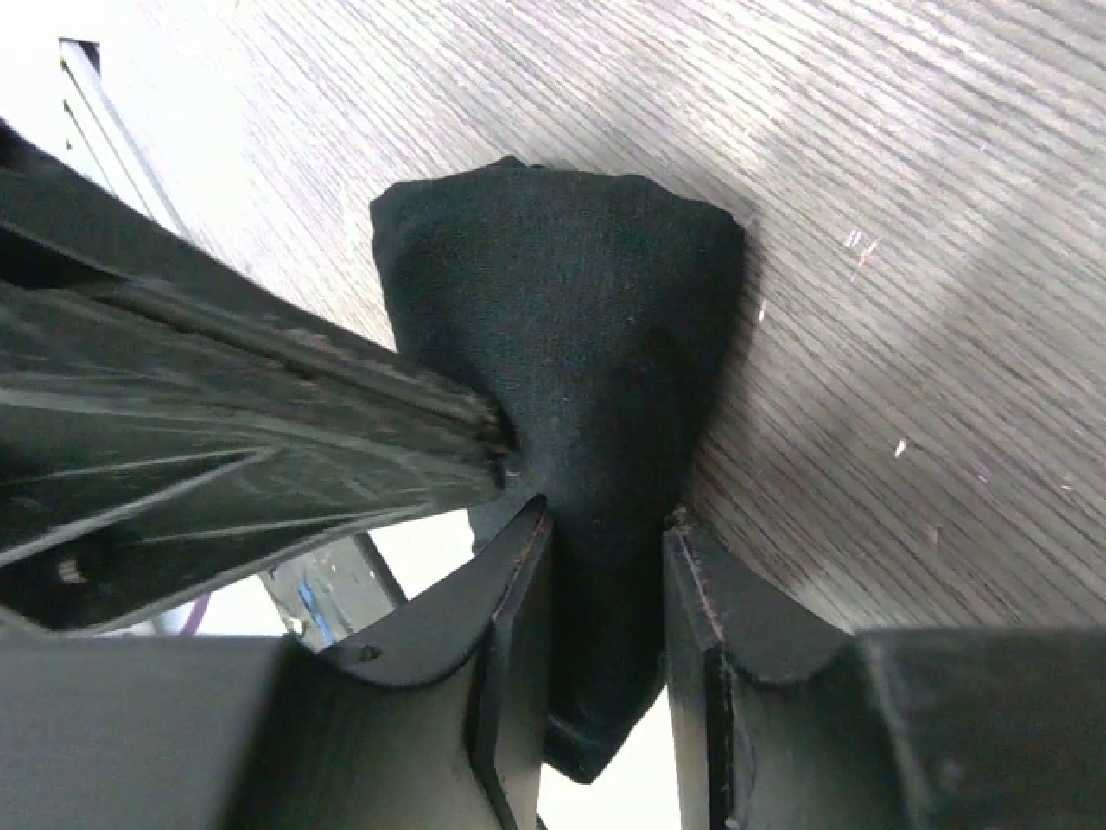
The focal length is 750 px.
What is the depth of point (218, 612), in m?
0.404
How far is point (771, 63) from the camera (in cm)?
12.6
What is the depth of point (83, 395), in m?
0.091
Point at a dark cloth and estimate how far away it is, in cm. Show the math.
Location: (562, 275)
Edges: (539, 168), (661, 656)
Apparent size = √((661 - 539)² + (656 - 168)²) = 503 px
Physical size ≈ 9.3 cm
Depth = focal length × physical size / apparent size = 750 × 9.3 / 503 = 13.9 cm
